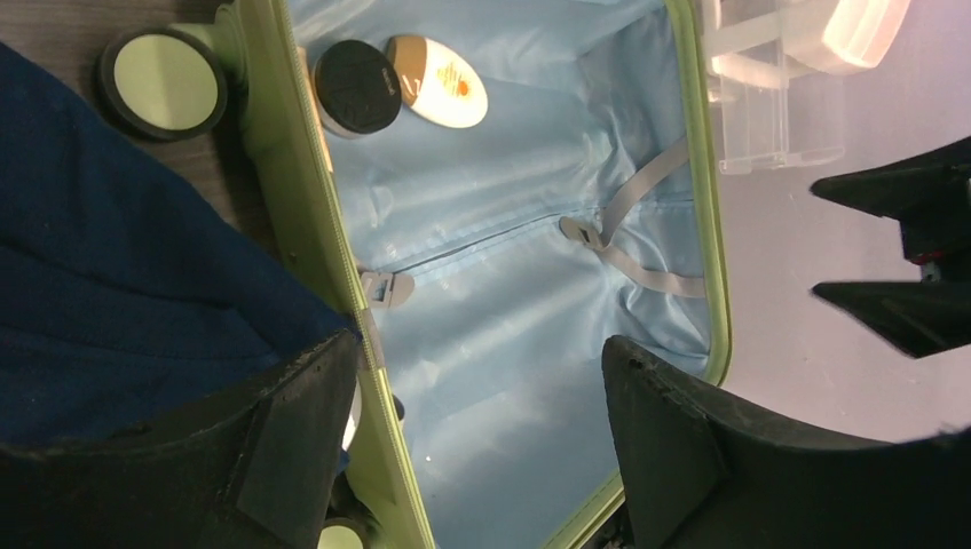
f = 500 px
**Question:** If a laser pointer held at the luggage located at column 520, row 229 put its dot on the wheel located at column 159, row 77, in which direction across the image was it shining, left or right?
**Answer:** left

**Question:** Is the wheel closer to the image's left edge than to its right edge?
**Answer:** yes

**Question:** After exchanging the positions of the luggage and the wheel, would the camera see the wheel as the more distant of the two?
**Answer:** yes

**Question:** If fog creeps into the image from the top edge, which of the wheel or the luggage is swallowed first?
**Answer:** the wheel

